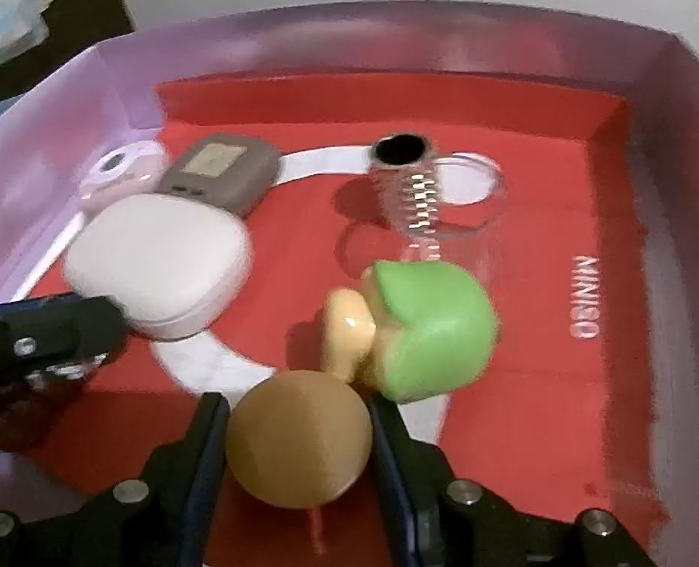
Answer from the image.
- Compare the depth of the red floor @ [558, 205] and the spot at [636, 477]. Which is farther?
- the red floor @ [558, 205]
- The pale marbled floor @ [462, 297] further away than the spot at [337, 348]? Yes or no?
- no pale marbled floor in view
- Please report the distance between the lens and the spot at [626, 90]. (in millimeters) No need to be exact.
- 170 millimeters
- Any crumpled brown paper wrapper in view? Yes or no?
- no
